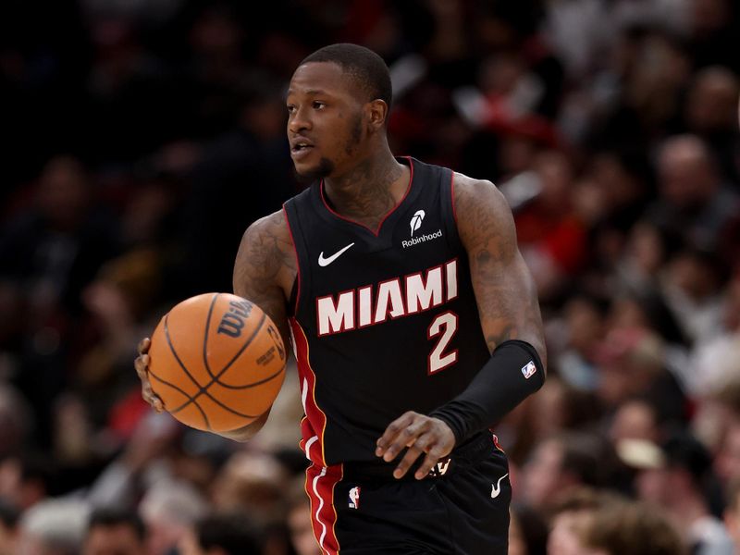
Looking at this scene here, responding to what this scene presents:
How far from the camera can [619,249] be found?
22172 millimetres

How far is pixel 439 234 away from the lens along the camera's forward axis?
33.7ft

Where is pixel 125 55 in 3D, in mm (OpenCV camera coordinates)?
(-2654, -2403, 30359)

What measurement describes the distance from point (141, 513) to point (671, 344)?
162 inches

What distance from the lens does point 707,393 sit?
17.3 m

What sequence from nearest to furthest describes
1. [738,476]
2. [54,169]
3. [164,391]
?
[164,391], [738,476], [54,169]

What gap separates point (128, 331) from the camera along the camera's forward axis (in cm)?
2459

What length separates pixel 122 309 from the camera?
80.7 ft

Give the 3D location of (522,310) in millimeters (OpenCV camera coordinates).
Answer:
(543, 117, 9992)

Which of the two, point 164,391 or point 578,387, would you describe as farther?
point 578,387

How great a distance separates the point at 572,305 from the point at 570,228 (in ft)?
5.65

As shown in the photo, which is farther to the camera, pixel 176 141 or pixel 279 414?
pixel 176 141

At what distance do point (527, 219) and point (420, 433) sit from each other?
14.4 metres

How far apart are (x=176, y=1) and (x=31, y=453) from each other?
400 inches

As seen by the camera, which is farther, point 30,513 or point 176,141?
point 176,141

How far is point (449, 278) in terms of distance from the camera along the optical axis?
10.2 metres

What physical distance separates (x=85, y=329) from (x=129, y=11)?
6.41 m

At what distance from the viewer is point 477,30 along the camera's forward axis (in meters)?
27.3

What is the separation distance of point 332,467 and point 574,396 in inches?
306

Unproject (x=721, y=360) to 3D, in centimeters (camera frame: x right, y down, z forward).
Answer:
(222, 52, 1767)

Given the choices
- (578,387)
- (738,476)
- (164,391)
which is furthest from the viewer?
(578,387)

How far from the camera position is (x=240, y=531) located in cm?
1445

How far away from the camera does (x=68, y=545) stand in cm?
1767
